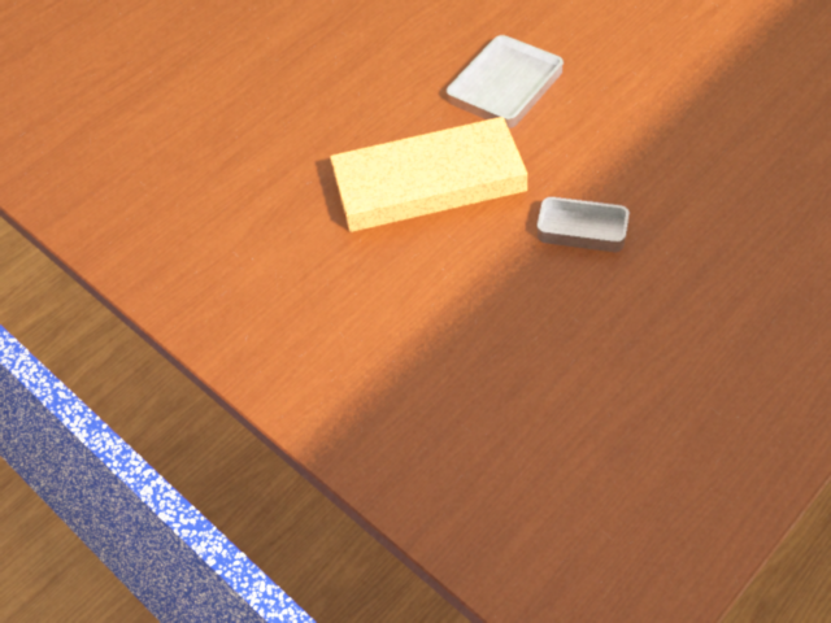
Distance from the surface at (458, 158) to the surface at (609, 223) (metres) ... 0.176
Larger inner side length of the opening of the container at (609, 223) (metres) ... 0.084
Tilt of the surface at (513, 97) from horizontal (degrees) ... 0
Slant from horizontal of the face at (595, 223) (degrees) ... 0
